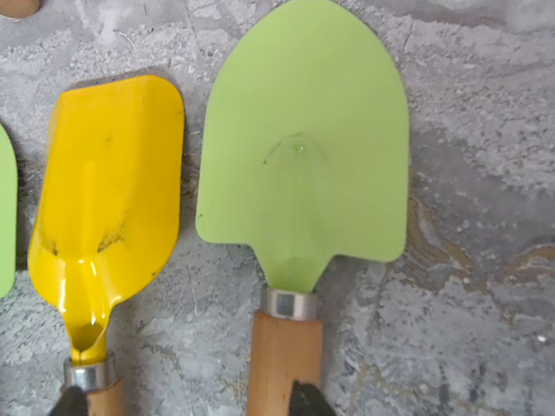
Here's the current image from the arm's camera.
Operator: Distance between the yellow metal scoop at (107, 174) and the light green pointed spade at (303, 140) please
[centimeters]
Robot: 7.5
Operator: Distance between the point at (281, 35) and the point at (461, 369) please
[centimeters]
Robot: 12.6
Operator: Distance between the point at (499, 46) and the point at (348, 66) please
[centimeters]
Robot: 5.0
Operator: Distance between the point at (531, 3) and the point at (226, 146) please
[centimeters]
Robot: 11.6
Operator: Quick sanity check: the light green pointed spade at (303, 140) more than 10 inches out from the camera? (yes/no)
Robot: no
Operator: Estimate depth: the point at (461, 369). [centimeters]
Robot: 16.1
